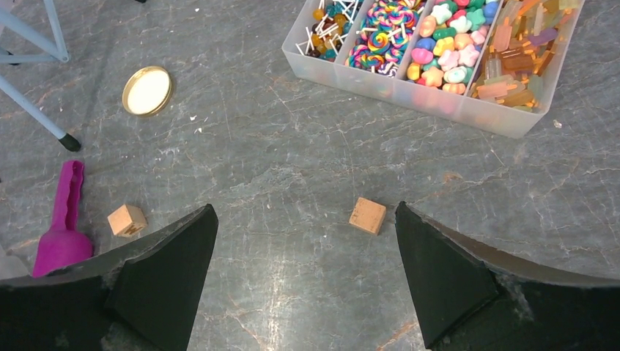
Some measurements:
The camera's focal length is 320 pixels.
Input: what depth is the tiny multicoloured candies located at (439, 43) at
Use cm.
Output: 35.2 cm.
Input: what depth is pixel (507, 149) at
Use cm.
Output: 34.2 cm.
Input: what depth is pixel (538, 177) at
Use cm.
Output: 32.7 cm.
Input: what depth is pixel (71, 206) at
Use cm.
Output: 44.2 cm.
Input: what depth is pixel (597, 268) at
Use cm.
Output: 29.3 cm.
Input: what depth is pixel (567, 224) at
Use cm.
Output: 30.8 cm.
